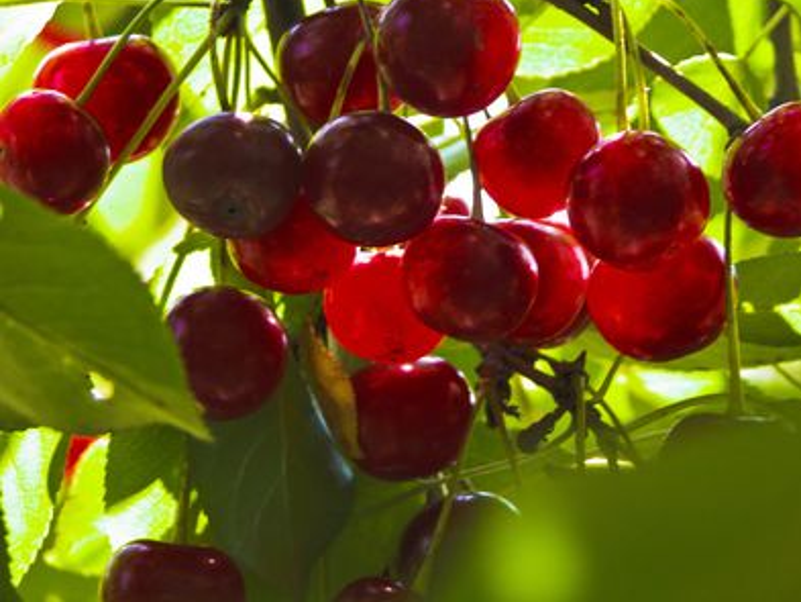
the dark red cherry at (115, 88) major axis length	2.0 cm
camera range to the dark red cherry at (115, 88)	34.8 cm
